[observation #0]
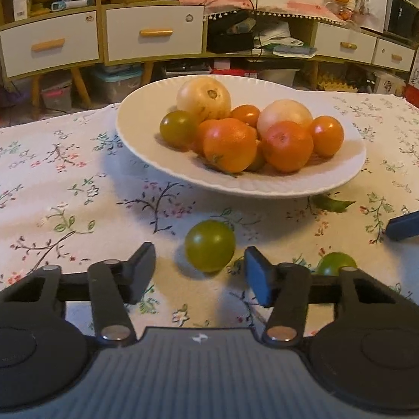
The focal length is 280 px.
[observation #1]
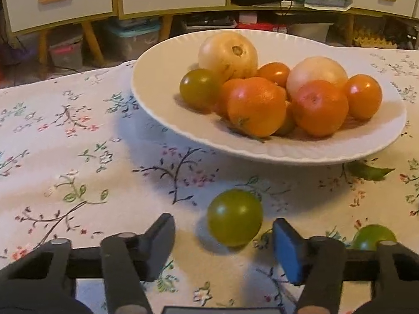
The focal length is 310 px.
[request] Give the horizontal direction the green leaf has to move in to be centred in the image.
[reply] left
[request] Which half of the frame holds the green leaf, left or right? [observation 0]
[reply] right
